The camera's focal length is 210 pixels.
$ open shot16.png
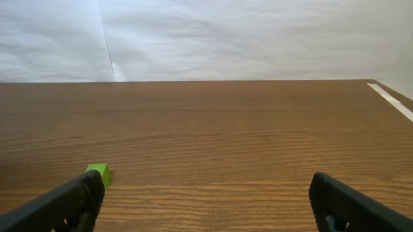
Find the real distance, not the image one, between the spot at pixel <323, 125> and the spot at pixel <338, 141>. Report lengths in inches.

It comes to 2 inches.

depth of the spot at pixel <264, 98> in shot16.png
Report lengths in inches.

Depth: 21 inches.

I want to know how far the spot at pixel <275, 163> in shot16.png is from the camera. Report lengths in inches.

It's 14 inches away.

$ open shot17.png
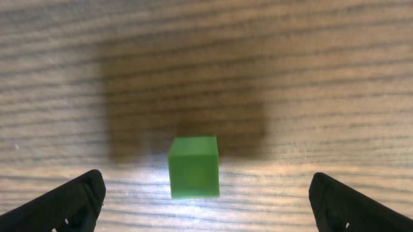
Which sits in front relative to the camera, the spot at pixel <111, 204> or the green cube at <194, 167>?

Looks like the green cube at <194, 167>.

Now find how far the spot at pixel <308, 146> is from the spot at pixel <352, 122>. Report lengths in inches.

About 1 inch apart.

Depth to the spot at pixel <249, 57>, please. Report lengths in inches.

About 5 inches.

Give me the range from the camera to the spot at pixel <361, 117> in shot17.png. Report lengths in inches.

The depth is 5 inches.

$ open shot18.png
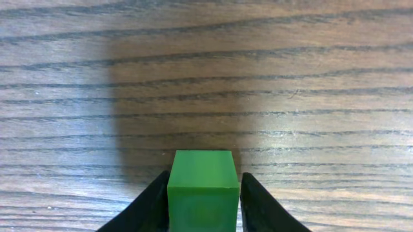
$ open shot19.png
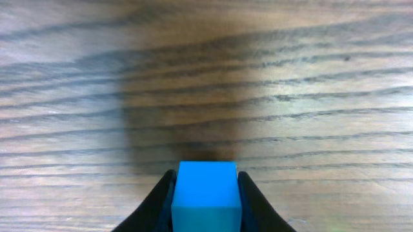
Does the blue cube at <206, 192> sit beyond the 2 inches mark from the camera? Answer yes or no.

yes

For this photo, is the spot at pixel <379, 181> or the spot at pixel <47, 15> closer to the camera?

The spot at pixel <47, 15>, it seems.

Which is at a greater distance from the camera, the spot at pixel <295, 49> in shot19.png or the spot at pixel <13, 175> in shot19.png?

The spot at pixel <13, 175> in shot19.png, I'd say.

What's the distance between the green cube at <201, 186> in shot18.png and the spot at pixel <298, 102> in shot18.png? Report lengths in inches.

About 2 inches.

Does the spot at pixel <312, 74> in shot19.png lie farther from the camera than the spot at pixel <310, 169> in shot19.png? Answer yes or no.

no

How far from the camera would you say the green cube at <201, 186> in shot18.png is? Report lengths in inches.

Estimated at 3 inches.

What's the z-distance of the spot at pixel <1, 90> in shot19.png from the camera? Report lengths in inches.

Estimated at 4 inches.

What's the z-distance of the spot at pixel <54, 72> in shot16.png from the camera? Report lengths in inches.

I'd estimate 24 inches.

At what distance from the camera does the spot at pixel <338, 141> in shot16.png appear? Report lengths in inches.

The depth is 16 inches.

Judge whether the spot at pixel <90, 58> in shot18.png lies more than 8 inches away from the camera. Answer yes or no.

no

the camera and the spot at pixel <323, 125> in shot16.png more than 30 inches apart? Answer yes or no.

no

